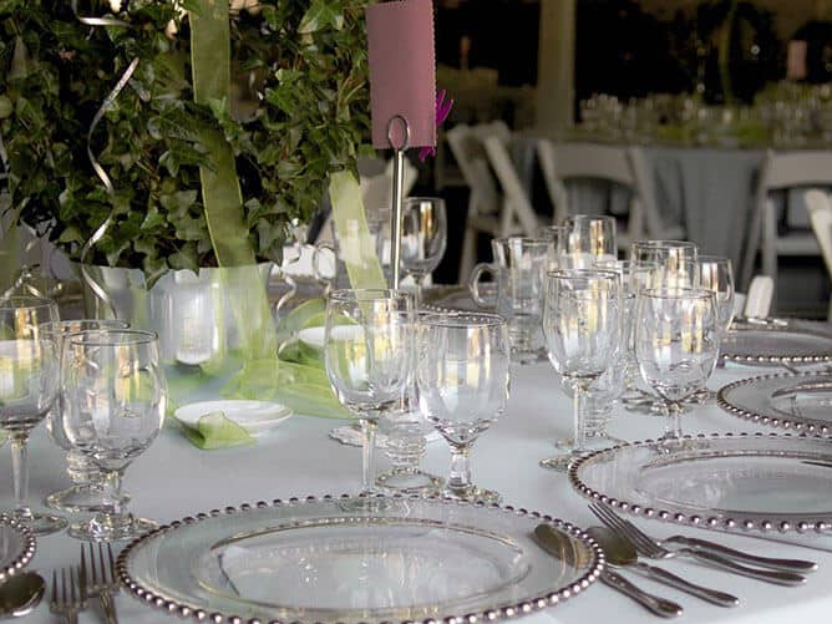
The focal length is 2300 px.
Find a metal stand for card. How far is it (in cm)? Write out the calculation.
Location: (397, 197)
Opposite edges: (395, 289), (399, 115)
Size in the image = √((399 - 395)² + (289 - 115)²) = 174 px
Real size ≈ 15.6 cm
Depth = focal length × real size / size in the image = 2300 × 15.6 / 174 = 206.2 cm
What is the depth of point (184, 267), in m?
2.027
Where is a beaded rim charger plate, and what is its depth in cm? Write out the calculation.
Location: (356, 566)
Opposite edges: (117, 566), (603, 562)
Size in the image = √((603 - 117)² + (566 - 562)²) = 486 px
Real size ≈ 33.7 cm
Depth = focal length × real size / size in the image = 2300 × 33.7 / 486 = 159.5 cm
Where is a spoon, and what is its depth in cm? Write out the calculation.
Location: (653, 572)
Opposite edges: (588, 533), (735, 605)
Size in the image = √((735 - 588)² + (605 - 533)²) = 164 px
Real size ≈ 11.7 cm
Depth = focal length × real size / size in the image = 2300 × 11.7 / 164 = 164.1 cm
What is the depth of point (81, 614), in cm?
154.2
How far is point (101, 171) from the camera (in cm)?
196.1
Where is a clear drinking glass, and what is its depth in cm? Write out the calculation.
Location: (368, 361)
Opposite edges: (363, 508), (370, 289)
Size in the image = √((370 - 363)² + (508 - 289)²) = 219 px
Real size ≈ 17.2 cm
Depth = focal length × real size / size in the image = 2300 × 17.2 / 219 = 180.6 cm
